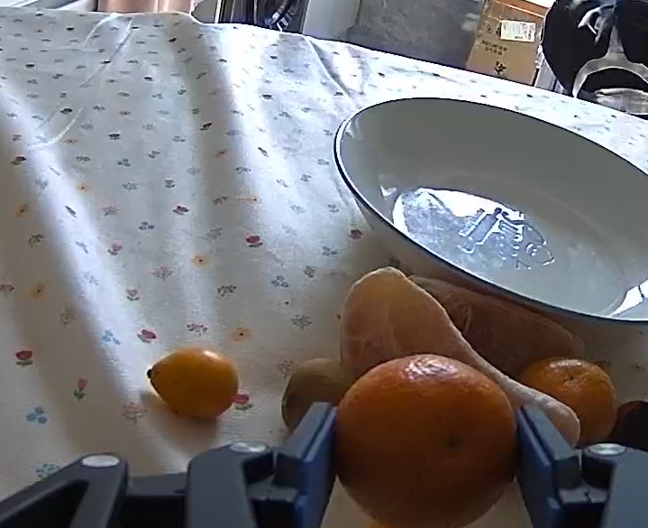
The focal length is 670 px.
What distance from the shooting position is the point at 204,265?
0.29 m

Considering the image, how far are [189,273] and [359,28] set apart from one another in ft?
9.19

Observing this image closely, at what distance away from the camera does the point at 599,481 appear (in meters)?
0.10

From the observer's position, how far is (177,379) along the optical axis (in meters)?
0.22

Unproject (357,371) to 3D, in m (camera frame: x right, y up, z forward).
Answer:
(0.011, -0.037, 0.230)

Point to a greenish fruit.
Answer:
(314, 387)

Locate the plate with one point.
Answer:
(366,173)

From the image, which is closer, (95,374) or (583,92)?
(95,374)

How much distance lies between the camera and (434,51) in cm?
280.6

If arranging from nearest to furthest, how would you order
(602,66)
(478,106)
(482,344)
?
(482,344), (478,106), (602,66)

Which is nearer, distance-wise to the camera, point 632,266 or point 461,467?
point 461,467

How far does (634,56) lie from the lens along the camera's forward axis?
1.16 meters

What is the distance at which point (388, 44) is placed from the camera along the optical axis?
2870mm

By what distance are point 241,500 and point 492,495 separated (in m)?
0.06

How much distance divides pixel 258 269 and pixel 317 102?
20.0 cm

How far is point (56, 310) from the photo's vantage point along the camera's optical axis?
0.798 ft

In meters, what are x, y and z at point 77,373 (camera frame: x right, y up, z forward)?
(-0.089, -0.038, 0.225)

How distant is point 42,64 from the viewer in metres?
0.43

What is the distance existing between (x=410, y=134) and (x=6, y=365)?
25.2 cm
